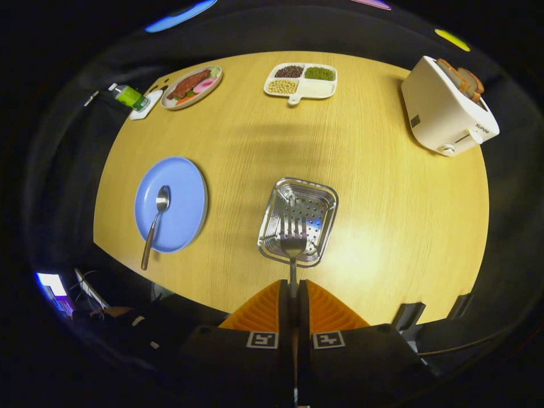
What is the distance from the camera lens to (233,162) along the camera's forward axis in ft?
1.099

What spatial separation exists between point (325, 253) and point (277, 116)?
0.996 ft

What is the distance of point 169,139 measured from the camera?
1.284 ft

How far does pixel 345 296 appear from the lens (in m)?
0.247

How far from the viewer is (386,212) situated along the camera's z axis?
9.99 inches

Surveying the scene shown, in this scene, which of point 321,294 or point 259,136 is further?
point 259,136

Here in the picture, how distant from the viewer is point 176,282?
12.86 inches

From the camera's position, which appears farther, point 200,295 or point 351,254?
point 200,295

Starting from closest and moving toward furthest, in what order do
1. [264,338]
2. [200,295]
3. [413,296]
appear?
[264,338]
[413,296]
[200,295]

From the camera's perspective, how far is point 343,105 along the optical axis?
0.303m

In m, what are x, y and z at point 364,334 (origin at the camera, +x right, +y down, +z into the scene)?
(0.038, 0.066, 0.055)

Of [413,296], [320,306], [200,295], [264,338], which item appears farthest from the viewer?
[200,295]

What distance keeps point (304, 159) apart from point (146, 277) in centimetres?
47.8

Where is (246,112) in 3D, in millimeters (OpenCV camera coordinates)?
(-61, -223, 351)

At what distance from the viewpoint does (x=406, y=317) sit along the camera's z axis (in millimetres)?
201

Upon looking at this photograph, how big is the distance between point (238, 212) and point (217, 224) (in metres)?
0.048

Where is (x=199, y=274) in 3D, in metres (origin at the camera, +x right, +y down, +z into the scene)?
(-0.145, 0.152, 0.315)

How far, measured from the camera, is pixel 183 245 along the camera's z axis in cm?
30.8

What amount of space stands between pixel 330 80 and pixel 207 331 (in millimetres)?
483

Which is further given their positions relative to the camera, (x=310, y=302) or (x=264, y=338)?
(x=310, y=302)

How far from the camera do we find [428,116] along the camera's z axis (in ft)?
0.604

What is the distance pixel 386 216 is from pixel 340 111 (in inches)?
9.47

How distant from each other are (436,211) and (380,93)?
30.9cm
